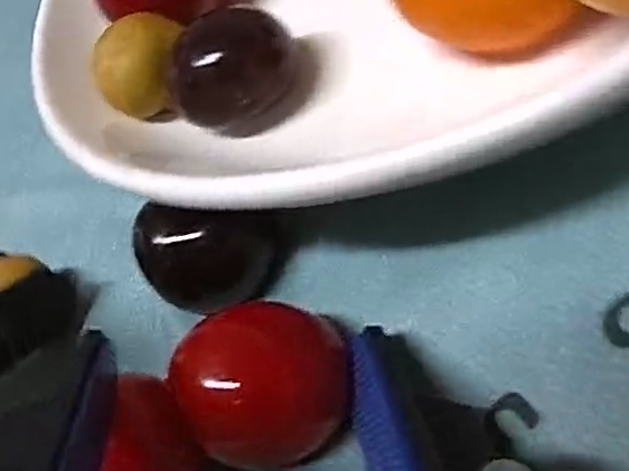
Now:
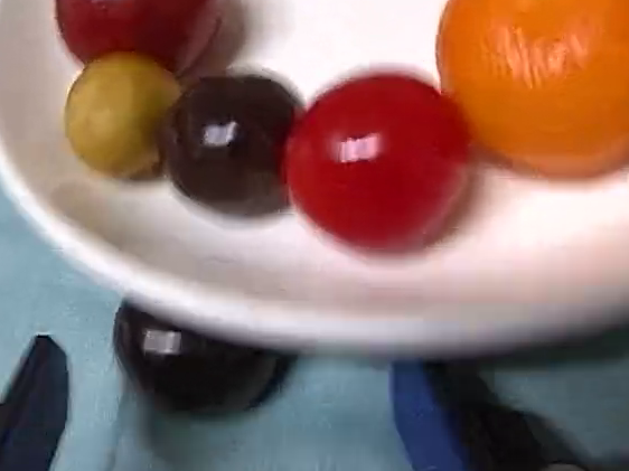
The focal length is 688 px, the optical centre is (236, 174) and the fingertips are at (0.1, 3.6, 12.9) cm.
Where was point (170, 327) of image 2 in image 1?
[175, 217]
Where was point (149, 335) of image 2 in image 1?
[160, 230]
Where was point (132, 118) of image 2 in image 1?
[145, 60]
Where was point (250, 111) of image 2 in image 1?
[239, 43]
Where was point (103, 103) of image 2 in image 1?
[120, 51]
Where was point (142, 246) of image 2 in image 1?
[156, 162]
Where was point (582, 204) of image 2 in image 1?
[528, 76]
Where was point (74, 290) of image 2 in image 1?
[118, 221]
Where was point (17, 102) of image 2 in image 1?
[65, 69]
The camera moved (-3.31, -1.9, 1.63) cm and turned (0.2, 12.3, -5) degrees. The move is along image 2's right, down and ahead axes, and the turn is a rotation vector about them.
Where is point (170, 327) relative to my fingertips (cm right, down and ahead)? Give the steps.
Match in image 1: (175, 217)
Lens distortion: small
Corrected for the turn = (175, 217) rotated by (-0.2, -12.3, 5) degrees = (17, 209)
Disparity in x = 17 - 170 = -153 px
Pixels from centre = 17 - 236 = -219 px
Depth = (focal length × move right - pixels from centre × move ahead) / disparity = (688 × (-3.31) - (-219) × 1.63) / (-153) = (-2277.28 - (-356.97)) / (-153) = -1920.31 / (-153) = 12.6 cm
Right of the camera = (x - centre x) × depth / focal length = (170 - 236) × 12.6 / 688 = -1.2 cm
Down from the camera = (y - centre y) × depth / focal length = (327 - 174) × 12.6 / 688 = 2.8 cm
Offset = (right, down, depth) - fingertips = (-1.2, 2.8, 12.6) - (0.1, 3.6, 12.9) = (-1.3, -0.8, -0.3) cm
Between the fingers? yes
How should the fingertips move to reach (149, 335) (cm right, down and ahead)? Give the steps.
Match in image 1: (160, 230)
Lens distortion: small
Corrected for the turn = (160, 230) rotated by (-0.2, -12.3, 5) degrees = (-1, 221)
Disparity in x = -1 - 149 = -150 px
Pixels from centre = -1 - 236 = -237 px
Depth = (focal length × move right - pixels from centre × move ahead) / disparity = (688 × (-3.31) - (-237) × 1.63) / (-150) = (-2277.28 - (-386.31)) / (-150) = -1890.97 / (-150) = 12.6 cm
Right of the camera = (x - centre x) × depth / focal length = (149 - 236) × 12.6 / 688 = -1.6 cm
Down from the camera = (y - centre y) × depth / focal length = (335 - 174) × 12.6 / 688 = 2.9 cm
Offset = (right, down, depth) - fingertips = (-1.6, 2.9, 12.6) - (0.1, 3.6, 12.9) = (-1.7, -0.7, -0.3) cm
Between the fingers? yes
